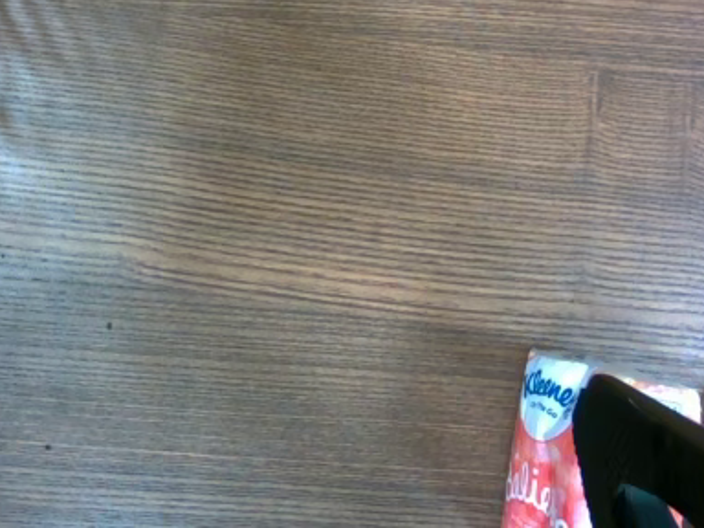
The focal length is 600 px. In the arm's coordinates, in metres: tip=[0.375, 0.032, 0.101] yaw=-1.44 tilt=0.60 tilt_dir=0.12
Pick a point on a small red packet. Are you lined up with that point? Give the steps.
Small red packet: at (543, 484)
Where the gripper would land if lowered vertically: (277, 344)
Gap right in the picture ≈ 0.079 m
Gap up in the picture ≈ -0.038 m
Picture right, in the arm's axes = (cos(yaw), sin(yaw)) = (cos(-1.44), sin(-1.44)) = (0.130, -0.991)
Picture up, in the arm's axes = (-sin(yaw), cos(yaw)) = (0.991, 0.130)
Move = gap right × picture right + gap up × picture up = 0.079 × (0.130, -0.991) + (-0.038) × (0.991, 0.130) = (-0.027, -0.083) m
Goal = tip + move = (0.375, 0.032) + (-0.027, -0.083) = (0.348, -0.051) m
Distance to move = √((-0.027)² + (-0.083)²) = 0.087 m
Lined up (within 0.02 m)? 0.087 ≥ 0.02, so no
